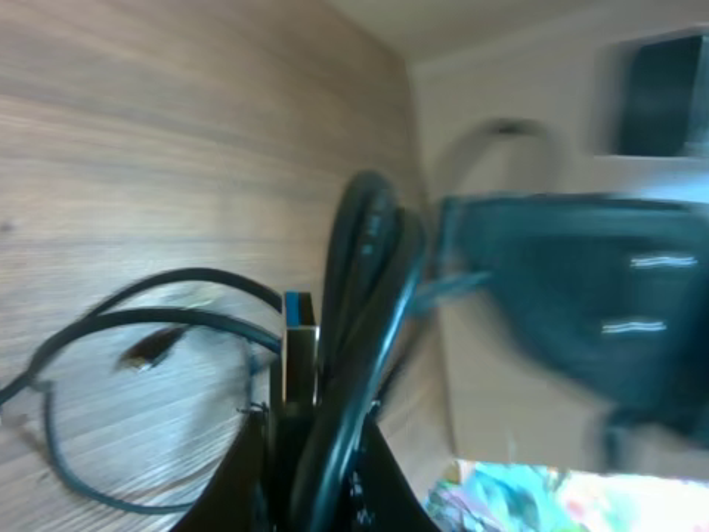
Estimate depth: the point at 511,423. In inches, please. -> 36.5 inches
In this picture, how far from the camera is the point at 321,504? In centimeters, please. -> 6.9 centimeters
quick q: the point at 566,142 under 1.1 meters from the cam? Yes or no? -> yes
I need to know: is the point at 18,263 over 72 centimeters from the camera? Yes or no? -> no
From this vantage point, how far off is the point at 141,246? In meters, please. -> 0.375 meters
